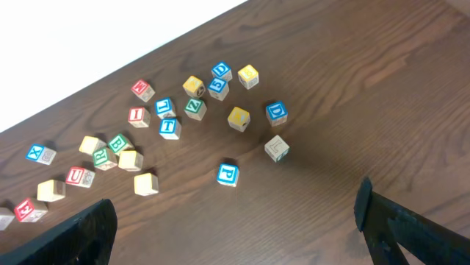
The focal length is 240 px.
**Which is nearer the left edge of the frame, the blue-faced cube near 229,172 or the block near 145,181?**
the block

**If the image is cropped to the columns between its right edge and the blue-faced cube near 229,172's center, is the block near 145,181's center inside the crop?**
no

